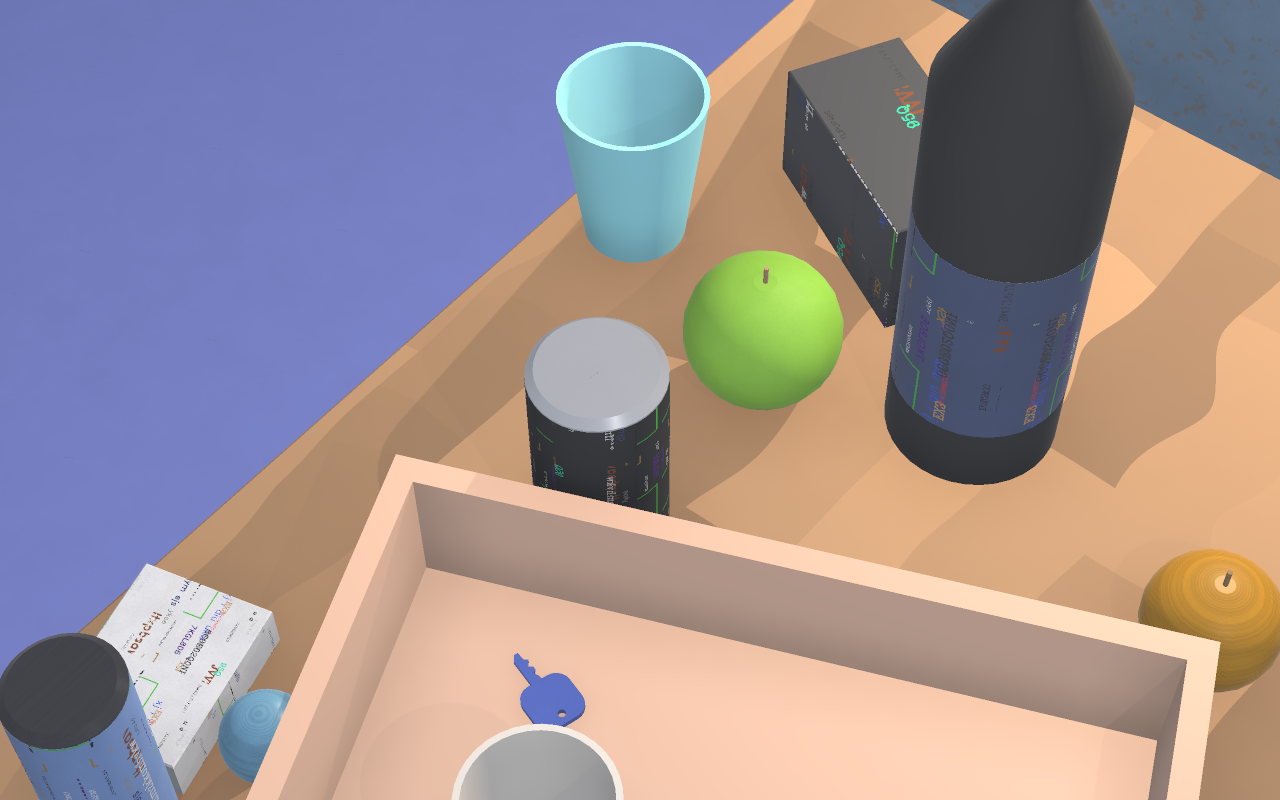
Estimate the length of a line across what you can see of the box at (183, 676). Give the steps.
Physical size ≈ 7.2 cm
Edges: (103, 626), (229, 705)
Size in the image = √((229 − 103)² + (705 − 626)²) = 149 px
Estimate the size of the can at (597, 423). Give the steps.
Physical size ≈ 8.4 cm
Edges: (597, 317), (597, 499)
Size in the image = 499 − 317 = 182 px
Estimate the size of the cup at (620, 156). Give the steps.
Physical size ≈ 11.6 cm
Edges: (602, 253), (643, 42)
Size in the image = √((643 − 602)² + (253 − 42)²) = 215 px
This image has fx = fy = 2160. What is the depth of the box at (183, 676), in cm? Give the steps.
Depth = focal length × physical size / size in the image = 2160 × 7.2 / 149 = 104.4 cm
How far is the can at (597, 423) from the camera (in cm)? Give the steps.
Depth = focal length × physical size / size in the image = 2160 × 8.4 / 182 = 99.7 cm
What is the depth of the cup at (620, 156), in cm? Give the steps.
Depth = focal length × physical size / size in the image = 2160 × 11.6 / 215 = 116.5 cm
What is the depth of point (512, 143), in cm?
253.6
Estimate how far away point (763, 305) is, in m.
1.059
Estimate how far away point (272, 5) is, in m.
2.685
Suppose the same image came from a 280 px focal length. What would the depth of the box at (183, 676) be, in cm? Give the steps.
Depth = focal length × physical size / size in the image = 280 × 7.2 / 149 = 13.5 cm
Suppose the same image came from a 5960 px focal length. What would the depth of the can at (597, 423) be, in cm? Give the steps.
Depth = focal length × physical size / size in the image = 5960 × 8.4 / 182 = 275.1 cm
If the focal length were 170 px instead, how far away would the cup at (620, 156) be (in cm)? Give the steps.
Depth = focal length × physical size / size in the image = 170 × 11.6 / 215 = 9.2 cm
